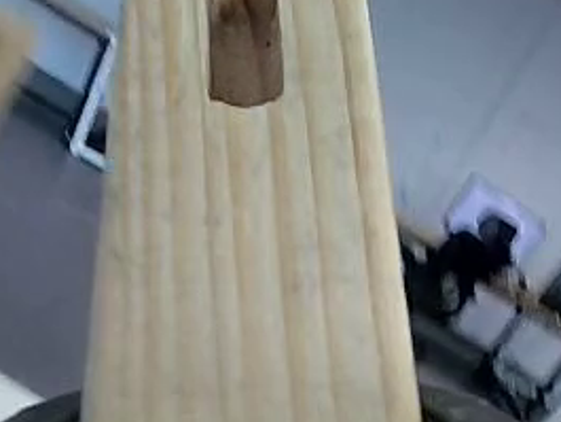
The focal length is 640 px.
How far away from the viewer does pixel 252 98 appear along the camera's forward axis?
0.336 ft

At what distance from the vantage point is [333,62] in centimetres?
10.3

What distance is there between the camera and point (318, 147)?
0.10m

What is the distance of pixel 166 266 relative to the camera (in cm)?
8.6

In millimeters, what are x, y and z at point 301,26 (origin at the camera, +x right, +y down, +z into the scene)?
(3, -28, 105)

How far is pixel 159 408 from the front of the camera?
0.08 metres

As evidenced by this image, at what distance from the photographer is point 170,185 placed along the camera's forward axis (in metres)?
0.09

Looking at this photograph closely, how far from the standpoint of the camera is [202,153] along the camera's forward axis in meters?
0.09

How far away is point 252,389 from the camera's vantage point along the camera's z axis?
7.7 centimetres

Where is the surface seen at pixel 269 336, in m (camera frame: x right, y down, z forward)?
(-0.001, 0.016, 0.080)

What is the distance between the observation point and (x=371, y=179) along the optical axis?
9.5 centimetres

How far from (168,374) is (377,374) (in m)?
0.03

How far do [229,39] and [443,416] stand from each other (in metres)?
0.07

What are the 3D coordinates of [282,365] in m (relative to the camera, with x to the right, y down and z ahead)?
(0.000, 0.019, 0.078)
